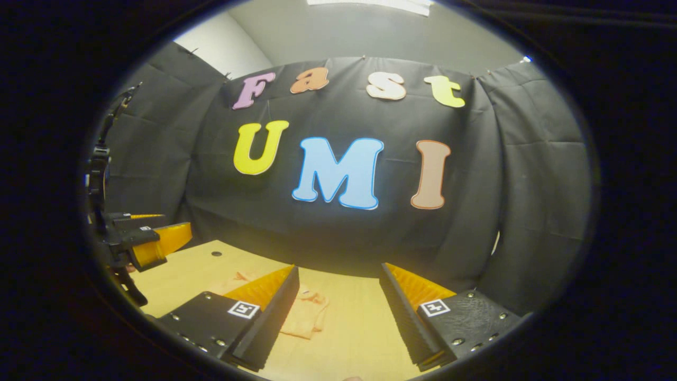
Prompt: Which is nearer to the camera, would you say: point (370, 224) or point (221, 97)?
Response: point (370, 224)

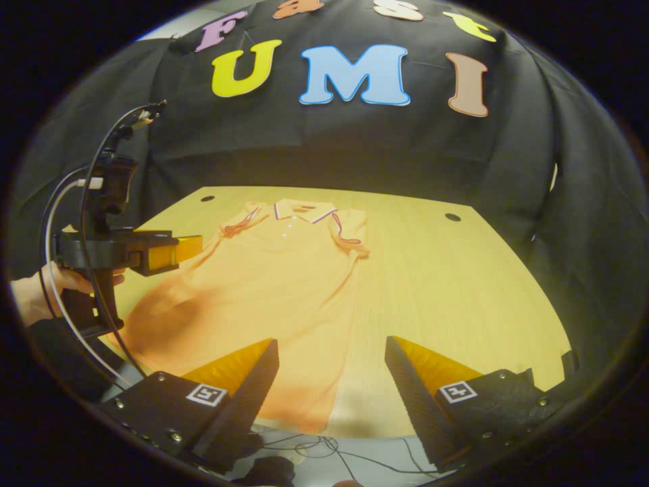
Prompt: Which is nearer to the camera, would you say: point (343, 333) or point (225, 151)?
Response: point (343, 333)

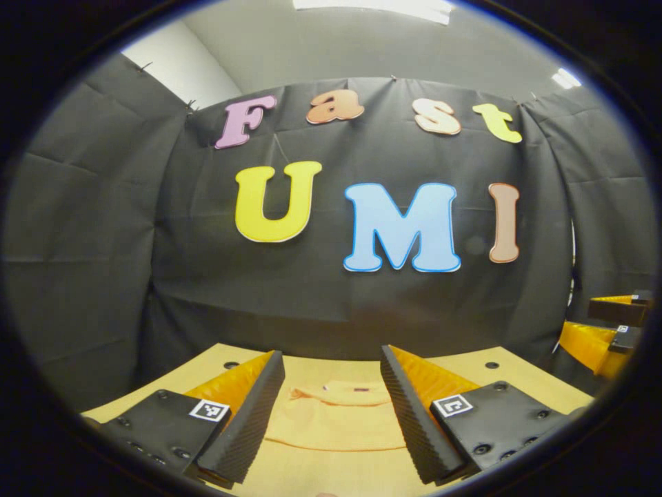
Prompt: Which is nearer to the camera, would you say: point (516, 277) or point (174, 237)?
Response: point (516, 277)

